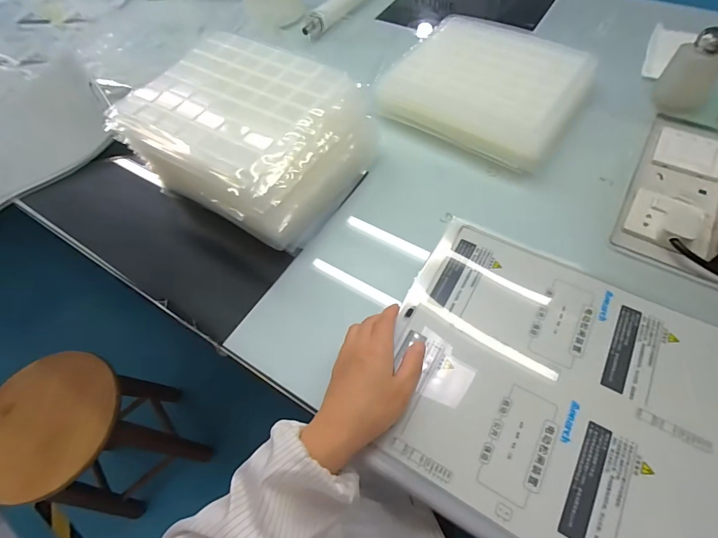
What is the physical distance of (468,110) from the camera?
1.967 feet

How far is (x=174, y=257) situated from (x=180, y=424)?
80.7 centimetres

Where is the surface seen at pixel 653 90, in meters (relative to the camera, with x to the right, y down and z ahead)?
(0.501, -0.304, 0.643)

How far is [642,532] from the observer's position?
30.0 cm

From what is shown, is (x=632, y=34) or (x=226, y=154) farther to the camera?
(x=632, y=34)

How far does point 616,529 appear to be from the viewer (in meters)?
0.302

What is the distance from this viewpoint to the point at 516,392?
0.360m

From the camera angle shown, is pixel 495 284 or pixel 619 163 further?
pixel 619 163

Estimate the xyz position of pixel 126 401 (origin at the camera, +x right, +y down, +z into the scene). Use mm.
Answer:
(-648, 370, 1054)

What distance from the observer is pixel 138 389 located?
1.090 m

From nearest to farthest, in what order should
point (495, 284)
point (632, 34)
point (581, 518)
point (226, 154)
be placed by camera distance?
point (581, 518)
point (495, 284)
point (226, 154)
point (632, 34)

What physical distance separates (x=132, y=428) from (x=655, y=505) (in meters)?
1.190

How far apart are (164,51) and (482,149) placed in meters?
0.730

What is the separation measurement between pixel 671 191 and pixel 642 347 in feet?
1.041

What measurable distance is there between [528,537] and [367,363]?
0.188 metres

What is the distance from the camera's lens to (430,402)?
1.186 feet

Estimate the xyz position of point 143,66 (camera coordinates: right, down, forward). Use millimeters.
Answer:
(-461, -433, 807)

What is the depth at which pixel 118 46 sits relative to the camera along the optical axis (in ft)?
2.828

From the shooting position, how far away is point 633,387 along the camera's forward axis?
1.171 ft

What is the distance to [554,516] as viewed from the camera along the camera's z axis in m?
0.311

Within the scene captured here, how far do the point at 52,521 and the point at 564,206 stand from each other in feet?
4.993

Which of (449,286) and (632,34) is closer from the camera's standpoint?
(449,286)

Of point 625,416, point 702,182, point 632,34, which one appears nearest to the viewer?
point 625,416
